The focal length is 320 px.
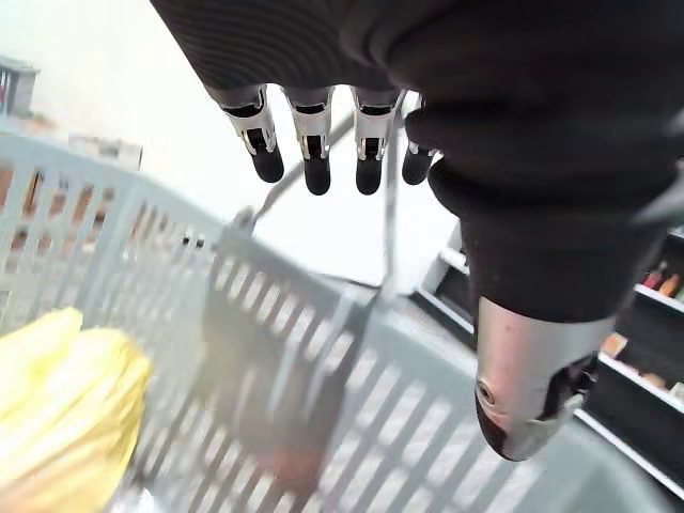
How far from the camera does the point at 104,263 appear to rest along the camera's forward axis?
267mm

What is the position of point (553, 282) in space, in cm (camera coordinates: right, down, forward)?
(3.8, 0.3, 6.2)

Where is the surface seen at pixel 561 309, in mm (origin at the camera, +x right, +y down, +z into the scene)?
(42, 8, 64)

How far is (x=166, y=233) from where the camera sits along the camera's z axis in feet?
0.834

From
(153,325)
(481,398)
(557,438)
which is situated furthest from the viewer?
(153,325)

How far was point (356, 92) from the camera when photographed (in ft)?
0.397

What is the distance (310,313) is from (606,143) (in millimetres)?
165

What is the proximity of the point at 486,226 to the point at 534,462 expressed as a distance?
120mm

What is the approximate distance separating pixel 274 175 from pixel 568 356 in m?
0.151

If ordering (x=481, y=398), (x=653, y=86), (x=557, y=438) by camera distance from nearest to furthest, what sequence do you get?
1. (x=653, y=86)
2. (x=481, y=398)
3. (x=557, y=438)

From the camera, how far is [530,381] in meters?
0.075

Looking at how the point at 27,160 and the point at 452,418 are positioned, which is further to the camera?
the point at 27,160

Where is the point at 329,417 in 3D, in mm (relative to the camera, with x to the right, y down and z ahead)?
(-12, 84, 180)

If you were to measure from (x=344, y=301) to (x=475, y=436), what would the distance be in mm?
90

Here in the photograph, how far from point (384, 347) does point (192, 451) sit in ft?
0.519

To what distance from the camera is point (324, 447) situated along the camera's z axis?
0.180 metres

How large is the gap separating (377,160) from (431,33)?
124 millimetres

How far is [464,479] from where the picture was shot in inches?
5.66

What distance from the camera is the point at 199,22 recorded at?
6.6 cm

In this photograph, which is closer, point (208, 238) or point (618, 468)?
point (618, 468)

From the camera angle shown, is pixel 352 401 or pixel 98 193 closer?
pixel 352 401

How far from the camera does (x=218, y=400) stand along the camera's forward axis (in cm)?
21.7

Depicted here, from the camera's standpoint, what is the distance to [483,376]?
0.083 metres
